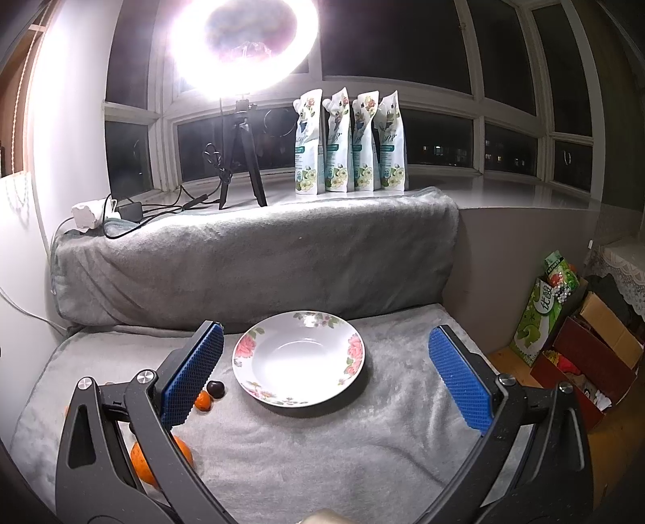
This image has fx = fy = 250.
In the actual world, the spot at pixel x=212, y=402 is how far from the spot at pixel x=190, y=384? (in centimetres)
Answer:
25.5 centimetres
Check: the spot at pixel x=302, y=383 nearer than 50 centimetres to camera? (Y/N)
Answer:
Y
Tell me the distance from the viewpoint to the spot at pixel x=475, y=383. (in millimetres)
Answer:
66 millimetres
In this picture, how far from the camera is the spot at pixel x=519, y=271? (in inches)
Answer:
18.4 inches
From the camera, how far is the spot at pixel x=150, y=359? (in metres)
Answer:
0.317 metres
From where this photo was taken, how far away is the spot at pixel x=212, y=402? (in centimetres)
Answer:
26.1 centimetres
